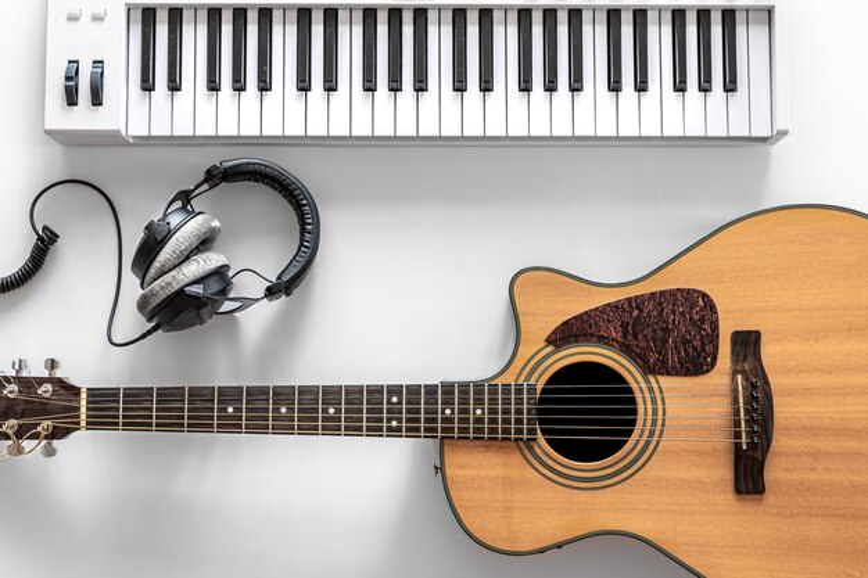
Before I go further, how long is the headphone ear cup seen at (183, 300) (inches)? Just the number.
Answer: 3.8
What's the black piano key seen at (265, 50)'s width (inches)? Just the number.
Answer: 0.5
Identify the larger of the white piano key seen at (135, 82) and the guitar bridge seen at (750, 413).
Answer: guitar bridge
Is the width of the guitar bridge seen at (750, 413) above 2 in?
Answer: No.
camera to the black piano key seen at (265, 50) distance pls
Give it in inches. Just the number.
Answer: 48.5
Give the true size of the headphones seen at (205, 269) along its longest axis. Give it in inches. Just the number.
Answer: 8.2
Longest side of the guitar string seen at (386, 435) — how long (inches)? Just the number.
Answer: 27.0
